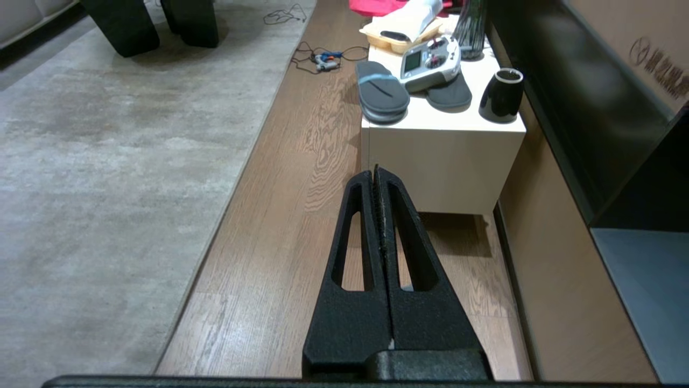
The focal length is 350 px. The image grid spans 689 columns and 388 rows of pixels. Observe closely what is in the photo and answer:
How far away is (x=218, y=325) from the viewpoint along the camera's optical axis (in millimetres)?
923

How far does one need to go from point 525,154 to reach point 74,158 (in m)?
1.650

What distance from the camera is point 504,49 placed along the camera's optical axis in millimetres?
1096

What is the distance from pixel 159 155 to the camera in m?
1.403

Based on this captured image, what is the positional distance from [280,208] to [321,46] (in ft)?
4.082

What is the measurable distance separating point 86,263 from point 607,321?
1.321 metres

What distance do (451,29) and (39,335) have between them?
60.24 inches

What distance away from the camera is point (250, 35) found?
2.161 metres

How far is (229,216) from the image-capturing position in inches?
46.38

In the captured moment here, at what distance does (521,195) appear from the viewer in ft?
3.115

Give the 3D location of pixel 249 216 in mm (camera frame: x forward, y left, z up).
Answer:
(1176, 316, -78)

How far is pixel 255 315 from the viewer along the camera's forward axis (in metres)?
0.938

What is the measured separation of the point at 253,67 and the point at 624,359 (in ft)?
6.174

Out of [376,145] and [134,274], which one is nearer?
[376,145]

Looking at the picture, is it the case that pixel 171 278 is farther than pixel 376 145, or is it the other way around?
pixel 171 278

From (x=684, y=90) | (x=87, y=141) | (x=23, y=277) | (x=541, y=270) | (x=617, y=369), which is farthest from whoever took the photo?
(x=87, y=141)

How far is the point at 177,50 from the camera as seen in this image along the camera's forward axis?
6.743ft

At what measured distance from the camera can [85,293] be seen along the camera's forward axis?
0.992m

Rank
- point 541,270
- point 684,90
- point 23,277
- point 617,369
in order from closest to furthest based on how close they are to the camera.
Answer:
point 684,90 < point 617,369 < point 541,270 < point 23,277

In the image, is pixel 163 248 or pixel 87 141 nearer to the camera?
pixel 163 248

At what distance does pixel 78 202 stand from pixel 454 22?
1.484 metres

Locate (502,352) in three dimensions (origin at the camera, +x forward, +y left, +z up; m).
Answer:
(0.857, -0.398, -0.397)

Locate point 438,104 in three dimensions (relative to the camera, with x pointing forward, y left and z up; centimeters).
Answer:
(85.3, -23.5, 21.8)
